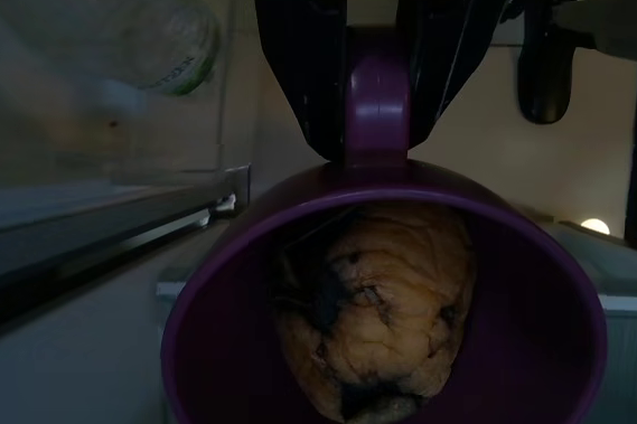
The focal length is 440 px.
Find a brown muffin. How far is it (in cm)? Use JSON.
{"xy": [373, 292], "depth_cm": 10.4}
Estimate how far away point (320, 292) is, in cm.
11.3
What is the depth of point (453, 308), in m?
0.109
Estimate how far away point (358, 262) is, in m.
0.105
